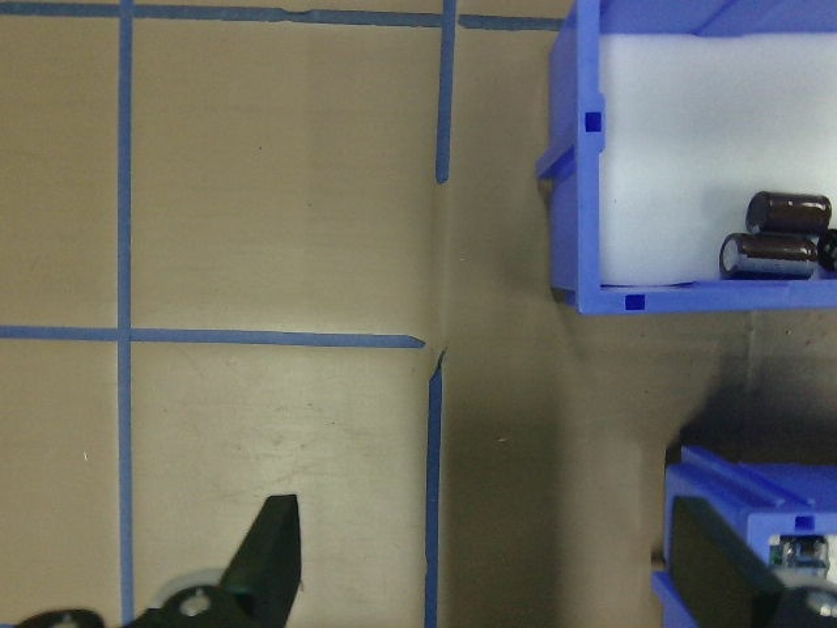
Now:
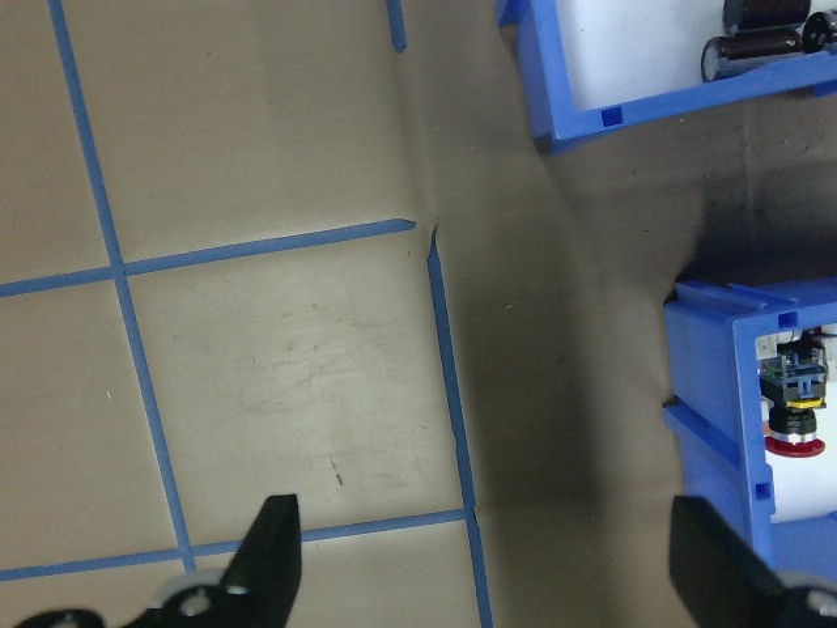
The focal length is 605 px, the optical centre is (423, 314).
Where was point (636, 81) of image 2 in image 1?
[657, 252]
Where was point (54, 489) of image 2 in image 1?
[5, 542]
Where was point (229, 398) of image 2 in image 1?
[206, 481]
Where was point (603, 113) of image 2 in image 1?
[627, 297]
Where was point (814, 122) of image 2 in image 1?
[817, 319]
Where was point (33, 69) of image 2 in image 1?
[87, 131]
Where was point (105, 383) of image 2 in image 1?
[84, 444]
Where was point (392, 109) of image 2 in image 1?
[424, 233]
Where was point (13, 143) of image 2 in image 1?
[51, 194]
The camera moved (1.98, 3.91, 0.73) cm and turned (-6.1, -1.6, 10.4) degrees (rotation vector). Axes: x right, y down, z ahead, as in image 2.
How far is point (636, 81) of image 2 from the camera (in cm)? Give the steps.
Match in image 1: (657, 252)
Lens distortion: small
Without the rotation = (657, 252) rotated by (6.1, 1.6, -10.4) degrees = (660, 141)
Shift in y = 141 - 81 = 60 px
Pixels from centre = 141 - 314 = -173 px
Depth = (focal length * move down - pixels from centre * move ahead) / shift = (605 * 3.91 - (-173) * 0.73) / 60 = (2365.55 - (-126.29)) / 60 = 2491.84 / 60 = 41.5 cm
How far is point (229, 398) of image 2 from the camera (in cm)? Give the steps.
Match in image 1: (206, 481)
Lens distortion: small
Without the rotation = (206, 481) rotated by (6.1, 1.6, -10.4) degrees = (257, 446)
Shift in y = 446 - 398 = 48 px
Pixels from centre = 446 - 314 = 132 px
Depth = (focal length * move down - pixels from centre * move ahead) / shift = (605 * 3.91 - 132 * 0.73) / 48 = (2365.55 - 96.36) / 48 = 2269.19 / 48 = 47.3 cm
